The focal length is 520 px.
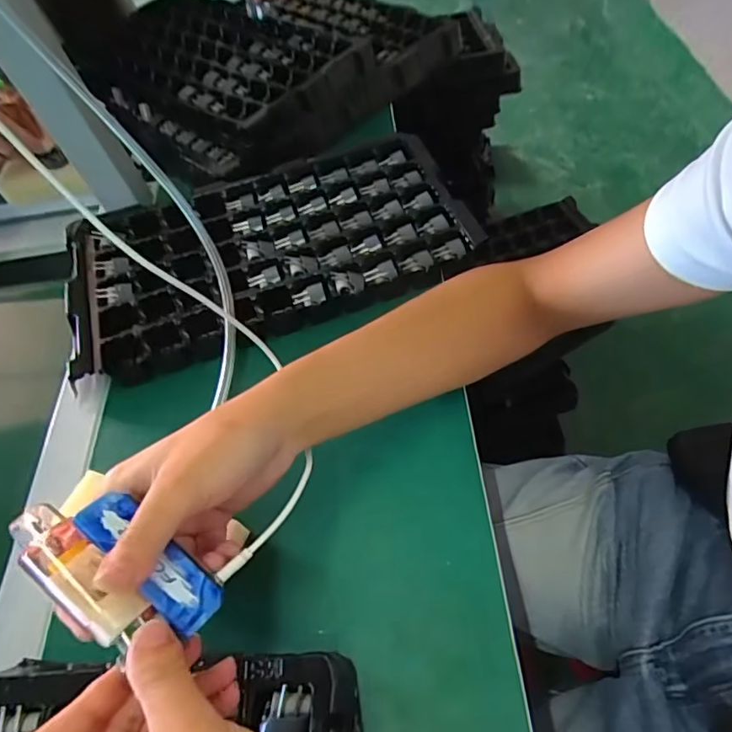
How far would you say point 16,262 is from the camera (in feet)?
2.130

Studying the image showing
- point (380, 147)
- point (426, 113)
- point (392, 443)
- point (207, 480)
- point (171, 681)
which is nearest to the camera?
point (171, 681)

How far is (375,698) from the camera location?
0.993ft

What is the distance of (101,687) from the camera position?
0.240m

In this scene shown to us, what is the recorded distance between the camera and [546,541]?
0.467 metres

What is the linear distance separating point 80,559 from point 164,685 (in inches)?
2.84

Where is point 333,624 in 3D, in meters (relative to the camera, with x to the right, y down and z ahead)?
(-0.019, 0.165, 0.331)

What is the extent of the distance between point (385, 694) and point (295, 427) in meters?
0.167

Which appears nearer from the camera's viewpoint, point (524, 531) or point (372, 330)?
point (372, 330)

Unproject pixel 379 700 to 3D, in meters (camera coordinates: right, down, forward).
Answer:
(0.009, 0.197, 0.302)

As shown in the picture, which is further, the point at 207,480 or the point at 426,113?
the point at 426,113

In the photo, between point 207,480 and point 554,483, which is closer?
point 207,480

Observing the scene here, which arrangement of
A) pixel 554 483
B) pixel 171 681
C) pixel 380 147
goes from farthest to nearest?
1. pixel 380 147
2. pixel 554 483
3. pixel 171 681

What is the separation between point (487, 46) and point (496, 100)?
8.0cm

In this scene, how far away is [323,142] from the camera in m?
0.640

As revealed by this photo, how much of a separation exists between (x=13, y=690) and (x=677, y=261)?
44.6 cm

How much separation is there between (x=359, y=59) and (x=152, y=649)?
0.628 metres

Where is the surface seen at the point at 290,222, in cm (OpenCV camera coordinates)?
(-6.9, -13.7, 52.2)

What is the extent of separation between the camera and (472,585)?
33.2cm

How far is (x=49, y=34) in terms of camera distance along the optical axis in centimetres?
80.1

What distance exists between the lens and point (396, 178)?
537mm

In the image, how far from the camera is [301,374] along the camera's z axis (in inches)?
12.67

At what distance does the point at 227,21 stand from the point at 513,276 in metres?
0.596
